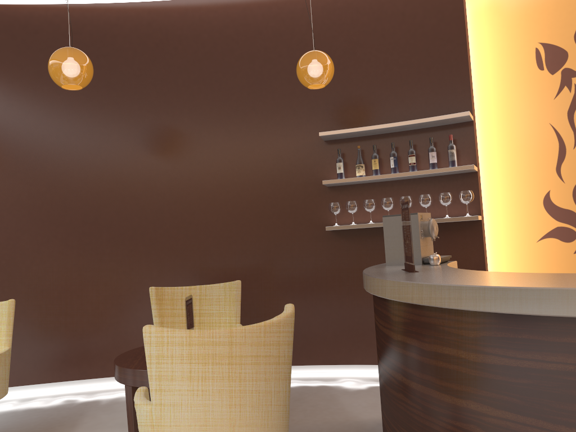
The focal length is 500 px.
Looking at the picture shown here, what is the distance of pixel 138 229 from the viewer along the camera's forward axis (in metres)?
4.92

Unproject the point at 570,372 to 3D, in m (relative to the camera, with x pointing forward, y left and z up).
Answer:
(1.75, -0.99, -0.55)

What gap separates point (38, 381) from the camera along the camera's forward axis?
475 centimetres

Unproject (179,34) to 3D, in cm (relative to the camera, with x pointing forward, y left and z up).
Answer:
(501, 109, 182)

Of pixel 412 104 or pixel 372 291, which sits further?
pixel 412 104

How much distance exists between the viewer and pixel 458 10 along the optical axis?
441cm

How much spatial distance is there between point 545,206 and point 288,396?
11.7ft

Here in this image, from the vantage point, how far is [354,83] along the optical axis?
15.6 feet

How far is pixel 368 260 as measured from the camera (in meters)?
4.68

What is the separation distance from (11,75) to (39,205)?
50.9 inches

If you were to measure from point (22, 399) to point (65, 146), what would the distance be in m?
2.42

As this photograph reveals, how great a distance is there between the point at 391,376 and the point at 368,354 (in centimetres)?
213

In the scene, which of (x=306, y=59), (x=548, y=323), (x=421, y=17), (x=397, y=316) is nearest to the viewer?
(x=548, y=323)

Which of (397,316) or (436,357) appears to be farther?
(397,316)

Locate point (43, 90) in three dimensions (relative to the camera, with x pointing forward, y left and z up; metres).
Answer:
(4.90, 2.40, 1.23)

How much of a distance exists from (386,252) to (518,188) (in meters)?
2.23

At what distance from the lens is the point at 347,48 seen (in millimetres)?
4772

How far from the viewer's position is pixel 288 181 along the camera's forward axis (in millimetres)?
4867

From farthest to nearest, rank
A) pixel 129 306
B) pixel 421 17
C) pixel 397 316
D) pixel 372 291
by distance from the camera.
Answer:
pixel 129 306
pixel 421 17
pixel 372 291
pixel 397 316

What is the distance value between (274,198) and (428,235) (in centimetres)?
192

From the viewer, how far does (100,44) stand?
4.98 meters

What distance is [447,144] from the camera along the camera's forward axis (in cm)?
444
